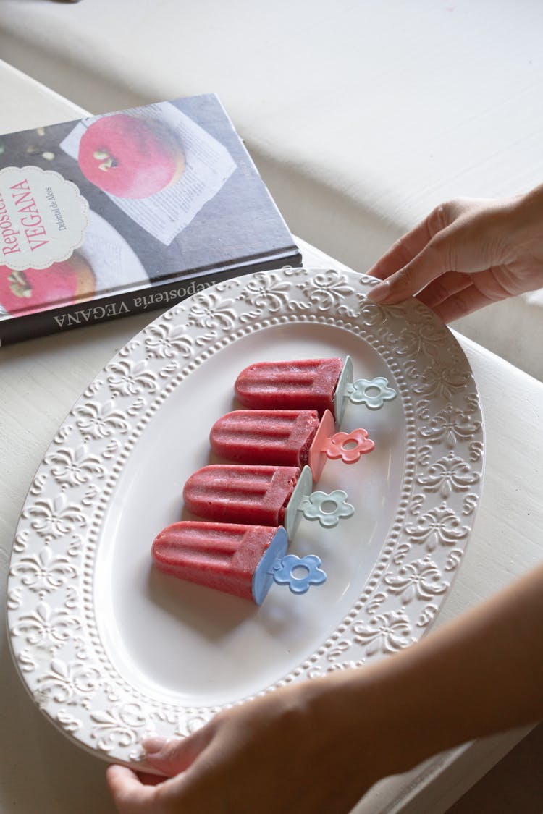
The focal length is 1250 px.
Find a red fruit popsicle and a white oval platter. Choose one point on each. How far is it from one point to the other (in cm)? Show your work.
Red fruit popsicle: pixel (263, 496), depth ~ 79.0 cm
White oval platter: pixel (142, 467), depth ~ 84.5 cm
Gap in the image plane ~ 8.3 cm
Depth gap = 84.5 - 79.0 = 5.5 cm
Straight-line distance = sqrt(gap in the image plane**2 + depth gap**2) = sqrt(8.3**2 + 5.5**2) = 10.0 cm
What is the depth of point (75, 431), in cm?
84.5
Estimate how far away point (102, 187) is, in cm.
102.9
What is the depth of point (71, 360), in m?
0.942
